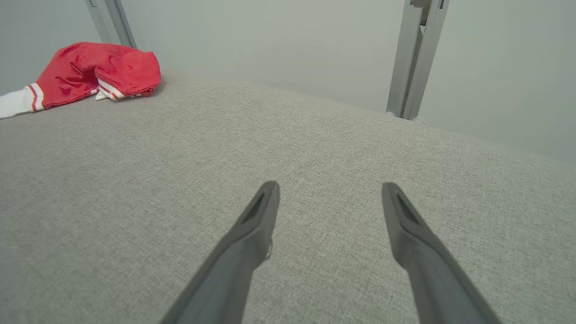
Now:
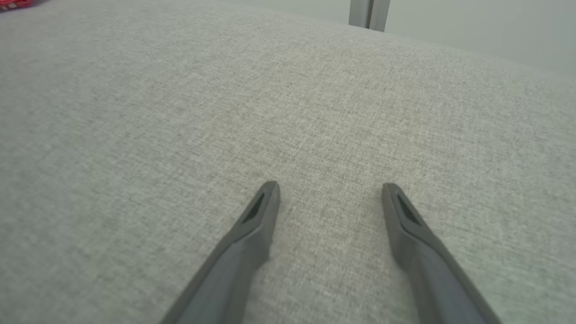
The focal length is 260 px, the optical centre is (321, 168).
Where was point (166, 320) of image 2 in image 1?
on the gripper
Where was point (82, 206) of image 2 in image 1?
[253, 286]
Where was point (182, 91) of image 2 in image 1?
[297, 194]
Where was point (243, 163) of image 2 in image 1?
[353, 259]
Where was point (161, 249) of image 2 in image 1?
[314, 322]
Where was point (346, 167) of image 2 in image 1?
hidden
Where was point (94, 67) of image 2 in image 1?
[226, 167]
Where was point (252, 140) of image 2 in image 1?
[355, 241]
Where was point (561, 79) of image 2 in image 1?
out of view
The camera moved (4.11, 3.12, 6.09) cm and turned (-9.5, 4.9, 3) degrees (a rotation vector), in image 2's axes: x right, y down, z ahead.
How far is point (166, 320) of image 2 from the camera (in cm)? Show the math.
Match in image 1: it moves with the camera, so can't triangulate
Depth ≈ 5.6 cm
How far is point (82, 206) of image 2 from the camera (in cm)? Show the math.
Match in image 1: (253, 286)
Lens distortion: too large to triangulate
Depth ≈ 9.5 cm
